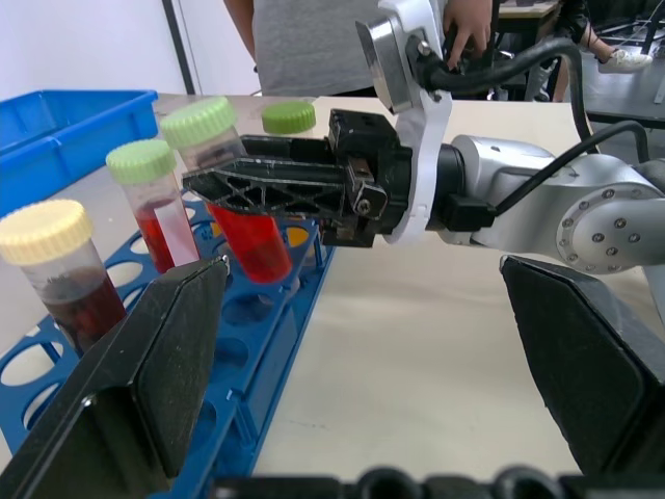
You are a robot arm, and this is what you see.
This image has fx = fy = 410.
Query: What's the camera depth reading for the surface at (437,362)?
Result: About 23.4cm
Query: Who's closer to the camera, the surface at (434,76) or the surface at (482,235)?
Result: The surface at (434,76)
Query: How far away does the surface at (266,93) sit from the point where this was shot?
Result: About 86.4cm
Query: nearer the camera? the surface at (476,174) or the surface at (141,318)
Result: The surface at (141,318)
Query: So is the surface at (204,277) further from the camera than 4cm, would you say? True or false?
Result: True
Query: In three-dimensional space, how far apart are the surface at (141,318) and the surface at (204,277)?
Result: About 1.9cm
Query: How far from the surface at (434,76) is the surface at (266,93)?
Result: About 77.8cm
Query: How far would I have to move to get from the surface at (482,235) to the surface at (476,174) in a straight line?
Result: About 3.3cm
